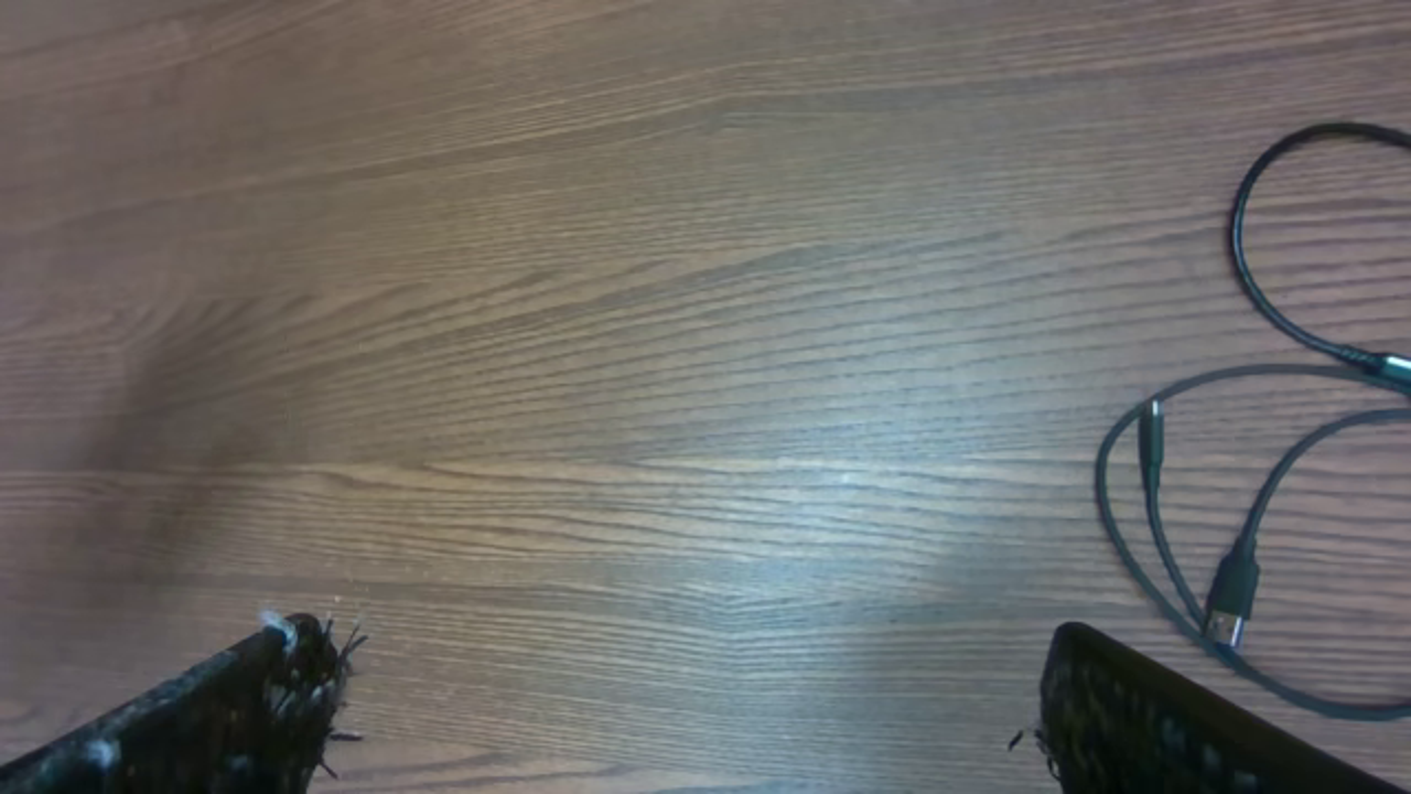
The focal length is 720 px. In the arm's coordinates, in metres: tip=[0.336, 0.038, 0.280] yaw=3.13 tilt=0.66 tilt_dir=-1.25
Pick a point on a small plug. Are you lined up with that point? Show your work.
Small plug: at (1237, 576)
Spot straight below the gripper: (839, 562)
Offset right in the picture: about 0.178 m
Offset up in the picture: about -0.003 m
Picture right, in the arm's axes = (cos(yaw), sin(yaw)) = (cos(3.13), sin(3.13)) = (-1.000, 0.012)
Picture up, in the arm's axes = (-sin(yaw), cos(yaw)) = (-0.012, -1.000)
Move = offset right * picture right + offset up * picture up = 0.178 * (-1.000, 0.012) + (-0.003) * (-0.012, -1.000) = (-0.178, 0.005) m
Goal = tip + move = (0.336, 0.038) + (-0.178, 0.005) = (0.158, 0.043) m
Length of the move = sqrt((-0.178)^2 + 0.005^2) = 0.178 m
Lined up (within 0.02 m)? 0.178 >= 0.02, so no
